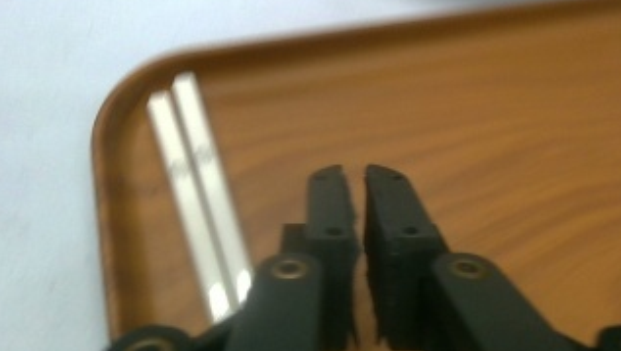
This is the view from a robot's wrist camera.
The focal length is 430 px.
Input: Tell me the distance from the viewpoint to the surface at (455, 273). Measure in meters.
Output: 0.069 m from the camera.
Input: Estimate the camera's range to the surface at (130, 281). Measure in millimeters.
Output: It's roughly 114 mm from the lens.
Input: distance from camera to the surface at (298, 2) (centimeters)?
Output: Somewhere near 18.2 cm.
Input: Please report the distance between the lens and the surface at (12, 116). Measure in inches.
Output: Looks like 5.5 in.
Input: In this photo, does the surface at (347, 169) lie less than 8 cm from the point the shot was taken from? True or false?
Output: False
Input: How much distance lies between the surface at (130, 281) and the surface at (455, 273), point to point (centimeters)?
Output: About 8.5 cm, straight-line.
